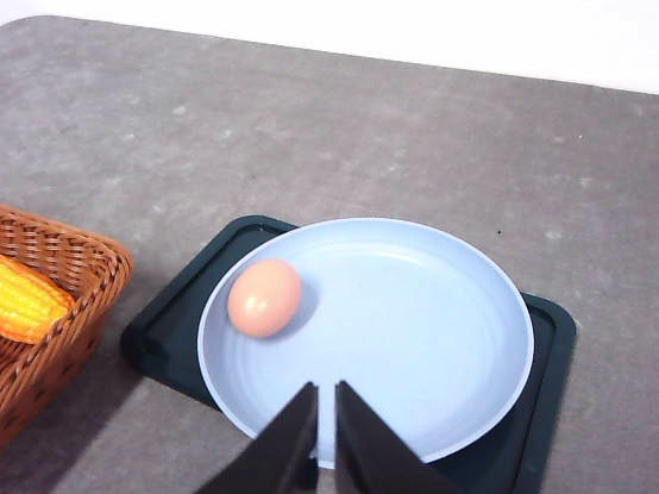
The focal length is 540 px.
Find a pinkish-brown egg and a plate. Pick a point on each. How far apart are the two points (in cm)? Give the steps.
Pinkish-brown egg: pixel (264, 295), depth ≈ 33.1 cm
Plate: pixel (407, 316), depth ≈ 35.8 cm
Offset in the image plane ≈ 9.3 cm
Depth offset = 35.8 - 33.1 = 2.7 cm
Distance = sqrt(offset in the image plane^2 + depth offset^2) = sqrt(9.3^2 + 2.7^2) = 9.7 cm
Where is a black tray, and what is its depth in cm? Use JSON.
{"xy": [497, 470], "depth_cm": 28.3}
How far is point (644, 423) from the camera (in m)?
0.30
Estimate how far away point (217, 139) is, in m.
0.56
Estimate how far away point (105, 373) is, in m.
0.35
